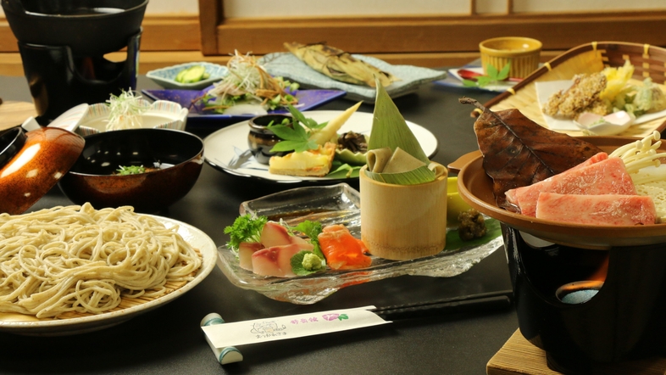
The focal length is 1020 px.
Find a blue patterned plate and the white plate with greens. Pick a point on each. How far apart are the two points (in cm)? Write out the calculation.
Blue patterned plate: at (228, 120), depth ~ 120.2 cm
White plate with greens: at (246, 165), depth ~ 104.6 cm
Gap across the image ~ 6.6 cm
Depth gap = 120.2 - 104.6 = 15.6 cm
Straight-line distance = sqrt(gap across the image**2 + depth gap**2) = sqrt(6.6**2 + 15.6**2) = 16.9 cm
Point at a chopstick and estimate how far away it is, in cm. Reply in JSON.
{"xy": [449, 305], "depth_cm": 74.3}
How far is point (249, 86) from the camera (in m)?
1.30
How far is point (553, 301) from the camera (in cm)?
63.0
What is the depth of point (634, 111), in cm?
110.5
